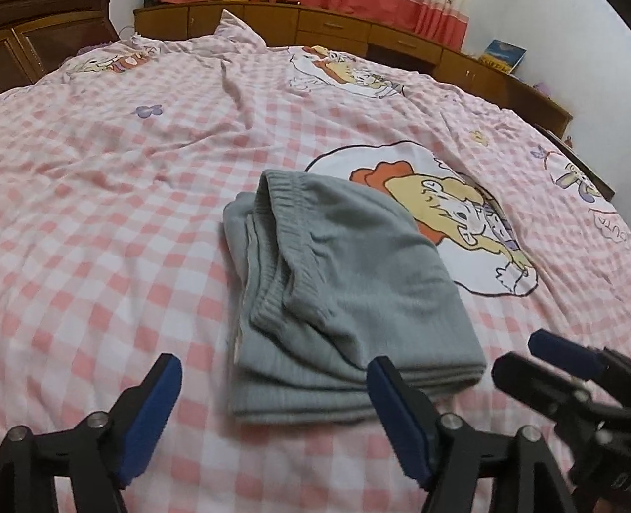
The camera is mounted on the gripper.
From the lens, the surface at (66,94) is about 37.5 cm away.
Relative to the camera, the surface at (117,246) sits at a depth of 20.9 cm.
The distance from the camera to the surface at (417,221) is 30.4 cm.
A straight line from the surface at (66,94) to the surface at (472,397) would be 74.8 cm long.
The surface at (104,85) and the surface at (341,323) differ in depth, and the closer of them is the surface at (341,323).
